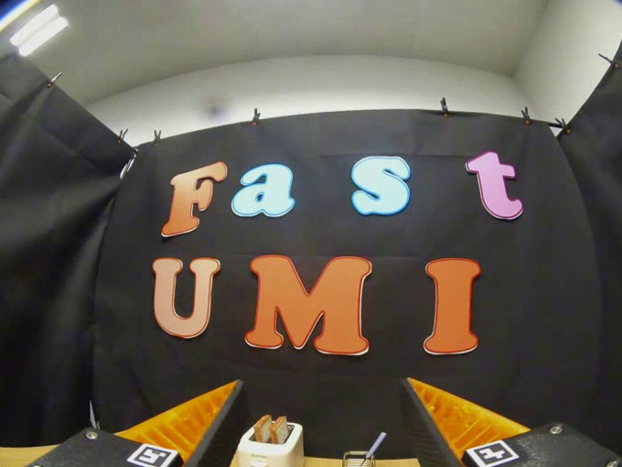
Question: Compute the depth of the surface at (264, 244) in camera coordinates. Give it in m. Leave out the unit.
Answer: 0.852

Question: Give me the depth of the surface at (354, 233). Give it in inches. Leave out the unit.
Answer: 31.5

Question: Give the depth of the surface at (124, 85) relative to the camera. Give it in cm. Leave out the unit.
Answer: 200.0

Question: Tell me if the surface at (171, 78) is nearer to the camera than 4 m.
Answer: yes

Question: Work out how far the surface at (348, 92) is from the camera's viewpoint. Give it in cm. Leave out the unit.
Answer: 175.8

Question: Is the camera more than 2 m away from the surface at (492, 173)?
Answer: no

